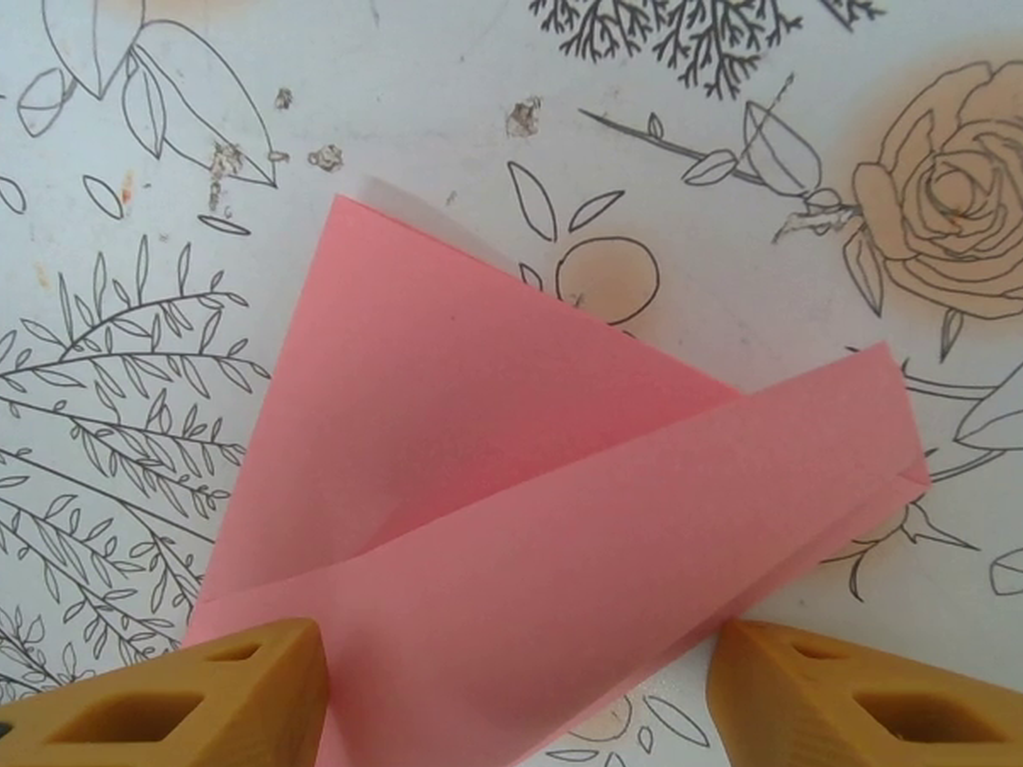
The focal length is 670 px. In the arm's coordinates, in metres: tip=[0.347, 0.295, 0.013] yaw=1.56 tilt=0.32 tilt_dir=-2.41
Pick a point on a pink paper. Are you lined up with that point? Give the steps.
Pink paper: pixel (512, 505)
Going straight down, the gripper lands at: (527, 651)
Error right in the picture ≈ -0.001 m
Error up in the picture ≈ 0.021 m
Picture right, in the arm's axes = (cos(yaw), sin(yaw)) = (cos(1.56), sin(1.56)) = (0.011, 1.000)
Picture up, in the arm's axes = (-sin(yaw), cos(yaw)) = (-1.000, 0.011)
Move = error right × picture right + error up × picture up = -0.001 × (0.011, 1.000) + 0.021 × (-1.000, 0.011) = (-0.021, -0.001) m
New position = tip + move = (0.347, 0.295) + (-0.021, -0.001) = (0.326, 0.294) m
Length of the move = √((-0.021)² + (-0.001)²) = 0.021 m
Lined up (within 0.02 m)? 0.021 ≥ 0.02, so no
